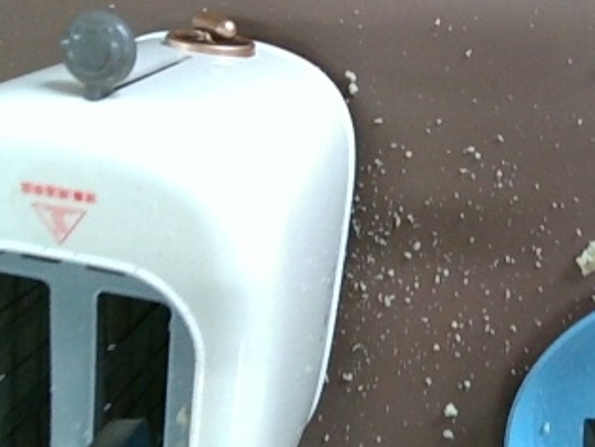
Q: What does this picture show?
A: A white toaster with a grey lever and a copper-coloured dial sits on a brown surface scattered with crumbs, with part of a blue object at the right edge.
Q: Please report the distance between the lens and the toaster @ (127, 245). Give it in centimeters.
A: 24.0 centimetres
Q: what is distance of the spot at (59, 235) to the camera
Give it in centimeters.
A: 24.3 centimetres
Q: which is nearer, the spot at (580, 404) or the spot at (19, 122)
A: the spot at (19, 122)
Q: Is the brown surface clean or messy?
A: It is messy, with crumbs scattered across it.
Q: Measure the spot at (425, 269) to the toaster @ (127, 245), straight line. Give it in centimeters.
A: 19.7 centimetres
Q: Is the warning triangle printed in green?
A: No, the printed triangle is red.
